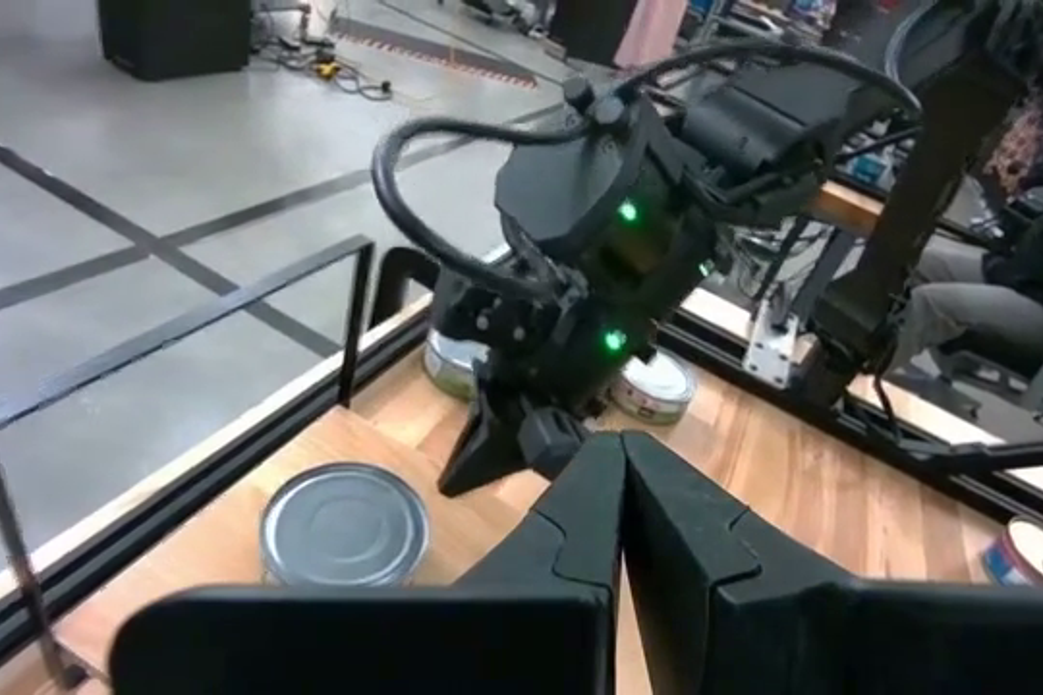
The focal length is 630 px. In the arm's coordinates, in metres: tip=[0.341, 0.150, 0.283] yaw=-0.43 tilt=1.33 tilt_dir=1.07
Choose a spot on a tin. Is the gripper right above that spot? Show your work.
Tin: at (346, 526)
Going straight down, the gripper lands: below the image
Gap right in the image ≈ -0.068 m
Gap up in the image ≈ 0.124 m
Image right, in the arm's axes = (cos(yaw), sin(yaw)) = (cos(-0.43), sin(-0.43)) = (0.909, -0.417)
Image up, in the arm's axes = (-sin(yaw), cos(yaw)) = (0.417, 0.909)
Move = gap right · image right + gap up · image up = -0.068 · (0.909, -0.417) + 0.124 · (0.417, 0.909) = (-0.010, 0.141) m
Target = tip + move = (0.341, 0.150) + (-0.010, 0.141) = (0.331, 0.291) m
Length of the move = √((-0.010)² + 0.141²) = 0.141 m
Lined up (within 0.02 m)? 0.141 ≥ 0.02, so no
